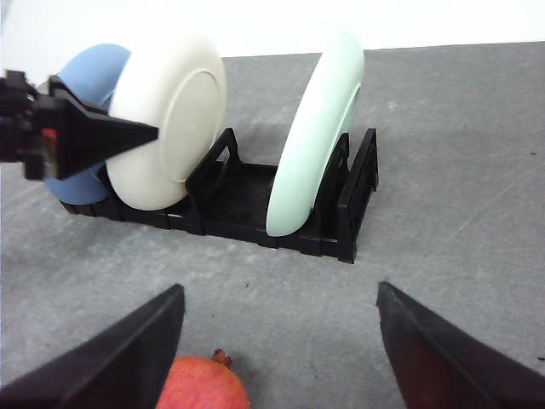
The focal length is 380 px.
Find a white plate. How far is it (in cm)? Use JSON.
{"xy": [171, 84], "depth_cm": 33.6}
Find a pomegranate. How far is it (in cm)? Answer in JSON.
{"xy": [199, 383], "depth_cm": 25.0}
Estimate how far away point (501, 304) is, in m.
0.314
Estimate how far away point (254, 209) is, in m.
0.451
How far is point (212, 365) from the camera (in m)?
0.267
